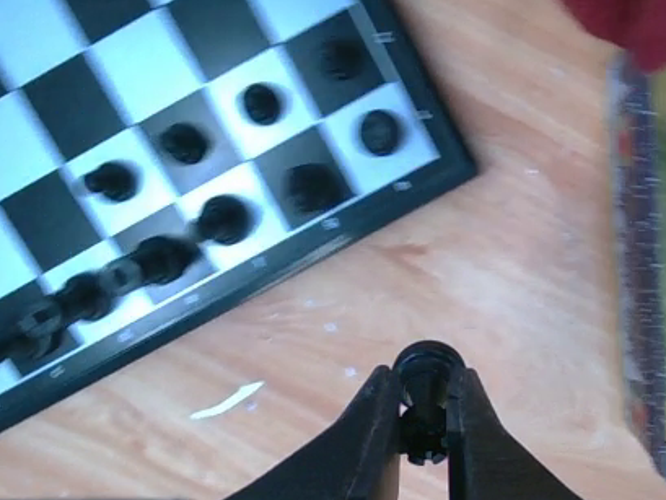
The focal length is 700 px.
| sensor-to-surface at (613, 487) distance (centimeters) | 29.4 |
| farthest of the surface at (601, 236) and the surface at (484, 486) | surface at (601, 236) |
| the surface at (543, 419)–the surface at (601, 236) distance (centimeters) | 8.4 |
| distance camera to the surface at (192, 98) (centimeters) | 27.9 |
